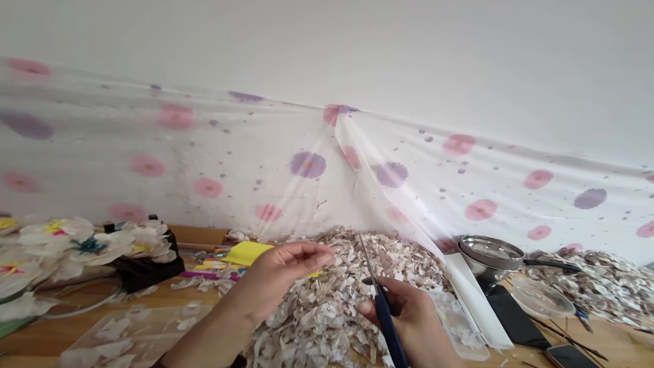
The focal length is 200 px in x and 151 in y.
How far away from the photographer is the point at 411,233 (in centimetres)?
47.9

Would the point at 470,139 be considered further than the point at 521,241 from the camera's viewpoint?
No

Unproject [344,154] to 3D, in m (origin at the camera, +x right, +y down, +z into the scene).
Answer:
(0.047, -0.097, 0.491)

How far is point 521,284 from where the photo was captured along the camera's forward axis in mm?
474

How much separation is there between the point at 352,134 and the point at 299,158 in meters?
0.155

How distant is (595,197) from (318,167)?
2.792 feet

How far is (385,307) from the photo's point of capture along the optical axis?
187 mm

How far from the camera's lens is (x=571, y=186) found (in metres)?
0.484

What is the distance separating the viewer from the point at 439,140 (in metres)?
0.466

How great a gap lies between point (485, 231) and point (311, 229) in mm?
562

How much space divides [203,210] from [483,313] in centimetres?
78.6

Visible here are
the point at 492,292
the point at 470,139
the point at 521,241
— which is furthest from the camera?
the point at 521,241

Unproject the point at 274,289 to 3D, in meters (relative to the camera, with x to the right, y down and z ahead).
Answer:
(-0.051, 0.141, 0.199)

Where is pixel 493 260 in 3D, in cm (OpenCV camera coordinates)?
(44.6, 27.1, 45.5)

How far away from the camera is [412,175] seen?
1.678 ft

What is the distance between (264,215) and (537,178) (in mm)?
802

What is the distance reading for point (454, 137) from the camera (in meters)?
0.455

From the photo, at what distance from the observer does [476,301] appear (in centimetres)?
39.1

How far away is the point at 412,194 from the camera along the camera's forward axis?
1.740 ft

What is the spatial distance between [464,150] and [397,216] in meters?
0.287

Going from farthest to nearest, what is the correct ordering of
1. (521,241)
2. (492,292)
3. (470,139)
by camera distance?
1. (521,241)
2. (492,292)
3. (470,139)

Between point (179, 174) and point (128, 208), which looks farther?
point (128, 208)
